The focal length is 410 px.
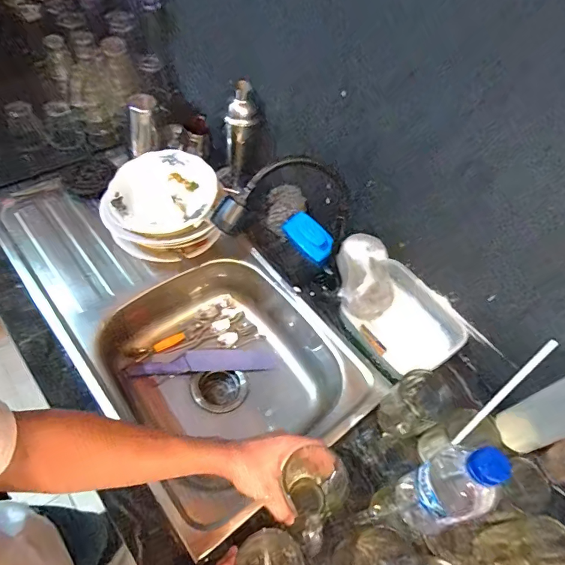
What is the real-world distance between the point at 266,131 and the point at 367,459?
0.647 meters

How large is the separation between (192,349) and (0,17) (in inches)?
39.32

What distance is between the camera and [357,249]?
0.715m

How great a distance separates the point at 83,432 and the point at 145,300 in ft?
1.436

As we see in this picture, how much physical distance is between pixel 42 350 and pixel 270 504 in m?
0.434

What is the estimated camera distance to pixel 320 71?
74.7cm

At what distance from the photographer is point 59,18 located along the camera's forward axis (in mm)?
1002

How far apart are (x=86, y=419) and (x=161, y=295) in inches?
17.63

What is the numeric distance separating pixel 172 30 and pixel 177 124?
220 mm

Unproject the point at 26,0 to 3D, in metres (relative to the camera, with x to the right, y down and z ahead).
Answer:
(-0.612, -0.671, 0.994)

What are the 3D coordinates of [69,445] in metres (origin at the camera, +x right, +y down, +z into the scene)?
(-0.208, 0.158, 0.388)

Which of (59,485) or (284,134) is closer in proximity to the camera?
(59,485)

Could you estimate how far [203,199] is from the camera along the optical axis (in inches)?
28.73

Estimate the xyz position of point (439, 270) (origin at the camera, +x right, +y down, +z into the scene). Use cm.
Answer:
(26.7, -2.0, 72.0)

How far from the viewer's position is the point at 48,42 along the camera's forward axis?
0.897 meters

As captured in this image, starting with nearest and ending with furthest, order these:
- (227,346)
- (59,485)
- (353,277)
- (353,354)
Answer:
(59,485)
(353,277)
(353,354)
(227,346)

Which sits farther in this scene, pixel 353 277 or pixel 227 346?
pixel 227 346

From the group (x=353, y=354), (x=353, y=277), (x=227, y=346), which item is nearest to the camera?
(x=353, y=277)

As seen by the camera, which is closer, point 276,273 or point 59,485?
point 59,485

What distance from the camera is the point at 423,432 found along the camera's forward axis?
2.022 ft

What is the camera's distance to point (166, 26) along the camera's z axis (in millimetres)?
1003

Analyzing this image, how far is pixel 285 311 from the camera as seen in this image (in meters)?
0.906

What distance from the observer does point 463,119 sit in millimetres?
591
